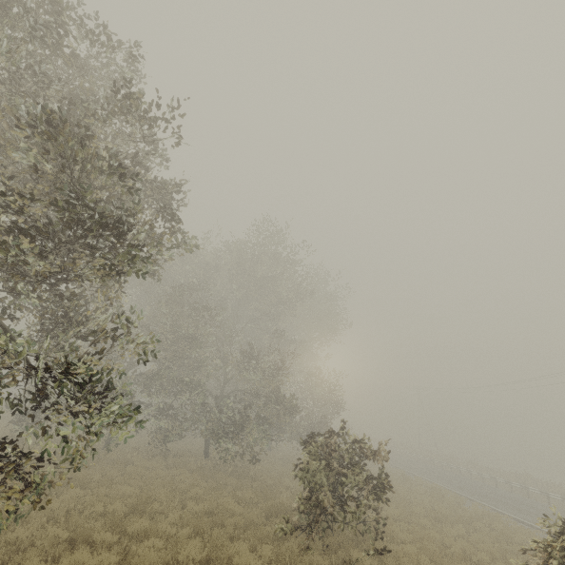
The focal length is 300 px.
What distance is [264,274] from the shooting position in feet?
74.4

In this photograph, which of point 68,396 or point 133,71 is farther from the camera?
point 133,71

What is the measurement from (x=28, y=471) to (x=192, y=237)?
5.98 metres

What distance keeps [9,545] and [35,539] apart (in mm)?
685

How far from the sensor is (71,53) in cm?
703

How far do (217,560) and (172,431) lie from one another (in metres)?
12.1

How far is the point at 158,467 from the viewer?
15.6 metres

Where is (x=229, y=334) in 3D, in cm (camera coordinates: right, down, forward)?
(-370, 361, 2107)

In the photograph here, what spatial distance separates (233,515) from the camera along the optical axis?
10757 mm

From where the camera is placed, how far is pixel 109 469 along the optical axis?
47.2ft

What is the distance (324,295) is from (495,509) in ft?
65.1

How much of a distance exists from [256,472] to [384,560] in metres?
11.0

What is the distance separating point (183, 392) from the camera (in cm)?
1834

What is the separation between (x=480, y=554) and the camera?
11.0m

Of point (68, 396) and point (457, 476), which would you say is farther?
point (457, 476)

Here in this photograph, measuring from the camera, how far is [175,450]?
2207 centimetres

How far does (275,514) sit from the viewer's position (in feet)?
37.7

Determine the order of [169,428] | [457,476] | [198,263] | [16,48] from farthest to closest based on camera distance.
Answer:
1. [457,476]
2. [198,263]
3. [169,428]
4. [16,48]

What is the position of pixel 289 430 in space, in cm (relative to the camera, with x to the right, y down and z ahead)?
(51, 1143, 2347)

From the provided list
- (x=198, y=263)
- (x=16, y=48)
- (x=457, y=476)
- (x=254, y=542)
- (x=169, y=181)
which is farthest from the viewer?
(x=457, y=476)

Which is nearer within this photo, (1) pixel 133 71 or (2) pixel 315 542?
(1) pixel 133 71
